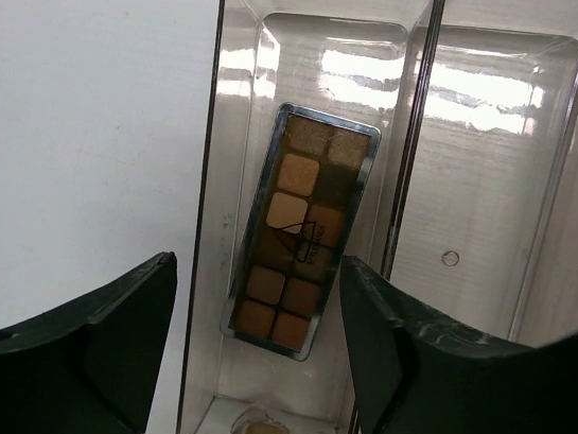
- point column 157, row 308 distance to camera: 5 in.
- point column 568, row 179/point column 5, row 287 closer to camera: Point column 568, row 179.
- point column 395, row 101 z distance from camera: 8 in.
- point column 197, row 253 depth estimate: 7 in.
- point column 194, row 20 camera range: 9 in.
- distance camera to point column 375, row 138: 8 in.
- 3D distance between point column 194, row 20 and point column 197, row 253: 5 in.
